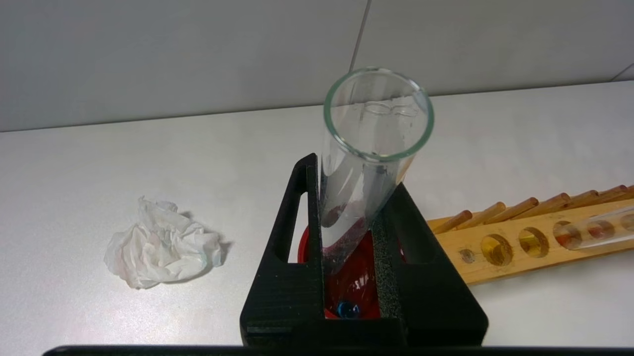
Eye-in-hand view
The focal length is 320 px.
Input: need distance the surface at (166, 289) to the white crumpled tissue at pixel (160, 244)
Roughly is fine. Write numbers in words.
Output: four centimetres
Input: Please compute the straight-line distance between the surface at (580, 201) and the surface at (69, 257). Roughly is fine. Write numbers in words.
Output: forty-four centimetres
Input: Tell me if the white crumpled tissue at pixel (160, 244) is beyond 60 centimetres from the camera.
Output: no
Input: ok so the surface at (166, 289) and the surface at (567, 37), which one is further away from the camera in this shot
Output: the surface at (567, 37)
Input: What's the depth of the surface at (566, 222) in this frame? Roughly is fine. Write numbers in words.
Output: twenty-three centimetres
